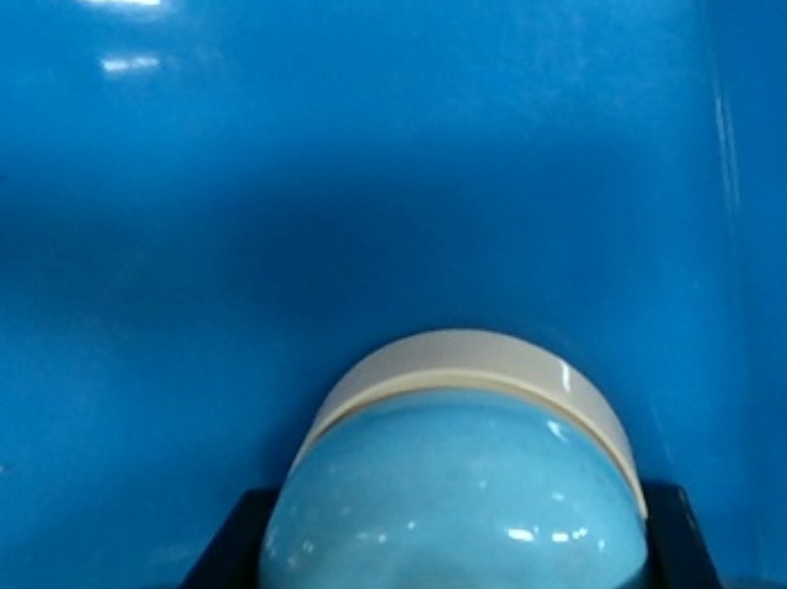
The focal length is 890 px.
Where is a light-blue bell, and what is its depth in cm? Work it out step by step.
Position in the image: (459, 553)
Edge pixels: (265, 537), (646, 537)
Apparent size = 646 - 265 = 381 px
Physical size ≈ 5.5 cm
Distance from the camera = focal length * physical size / apparent size = 890 * 5.5 / 381 = 12.8 cm
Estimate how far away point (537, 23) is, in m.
0.14
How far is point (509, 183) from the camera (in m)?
0.14
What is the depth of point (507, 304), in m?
0.15
